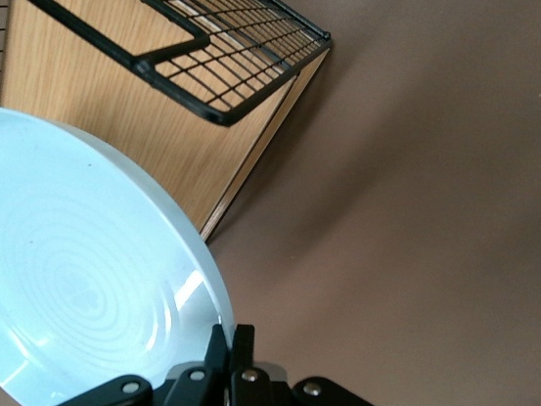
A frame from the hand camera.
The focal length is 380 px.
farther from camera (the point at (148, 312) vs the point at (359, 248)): the point at (359, 248)
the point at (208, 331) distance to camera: 17 cm
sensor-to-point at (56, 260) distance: 19 cm
